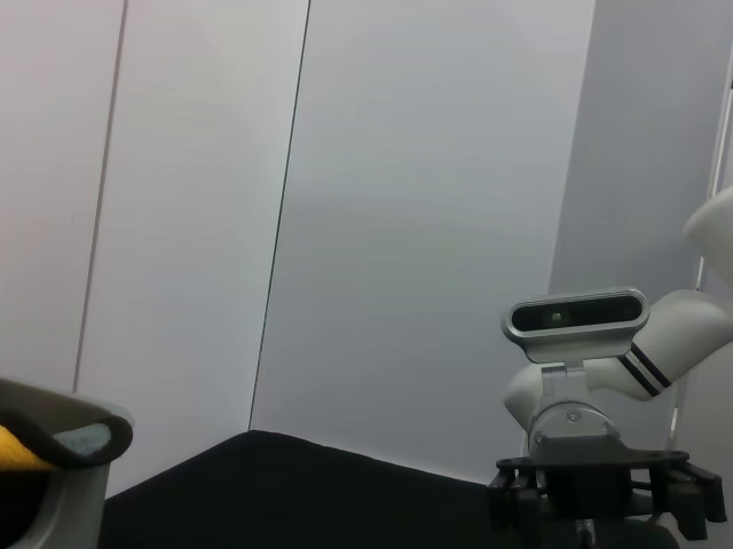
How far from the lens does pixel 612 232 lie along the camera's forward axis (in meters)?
1.479

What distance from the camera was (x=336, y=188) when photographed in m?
1.014

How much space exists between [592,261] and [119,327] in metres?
1.057

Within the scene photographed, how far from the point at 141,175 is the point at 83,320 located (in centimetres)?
16.3

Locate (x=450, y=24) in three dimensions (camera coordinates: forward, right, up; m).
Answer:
(0.983, 0.128, 0.355)

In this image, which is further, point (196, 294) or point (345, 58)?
point (345, 58)

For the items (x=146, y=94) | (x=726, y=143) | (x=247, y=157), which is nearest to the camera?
(x=146, y=94)

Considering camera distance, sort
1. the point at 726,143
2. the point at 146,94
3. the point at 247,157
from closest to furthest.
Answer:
the point at 146,94 < the point at 247,157 < the point at 726,143

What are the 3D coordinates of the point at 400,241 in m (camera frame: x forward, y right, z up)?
(0.986, 0.059, 0.051)

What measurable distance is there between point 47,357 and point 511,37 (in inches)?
28.09

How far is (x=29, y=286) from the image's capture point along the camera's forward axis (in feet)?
1.923

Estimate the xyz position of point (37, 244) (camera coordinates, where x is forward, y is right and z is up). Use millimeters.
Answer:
(591, -270, 28)

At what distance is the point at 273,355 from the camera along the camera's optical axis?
1011 millimetres

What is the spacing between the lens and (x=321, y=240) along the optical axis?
3.320 feet

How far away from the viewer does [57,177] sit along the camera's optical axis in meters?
0.610

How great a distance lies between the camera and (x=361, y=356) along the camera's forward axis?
0.988 meters

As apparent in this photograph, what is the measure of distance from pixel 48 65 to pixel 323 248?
488mm

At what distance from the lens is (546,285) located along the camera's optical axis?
3.103ft

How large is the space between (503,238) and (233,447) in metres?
0.463

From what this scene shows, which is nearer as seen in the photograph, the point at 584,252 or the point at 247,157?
the point at 247,157

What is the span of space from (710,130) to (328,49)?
2.717 ft

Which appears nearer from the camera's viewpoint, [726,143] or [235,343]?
[235,343]

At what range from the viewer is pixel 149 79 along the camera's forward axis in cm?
71.7
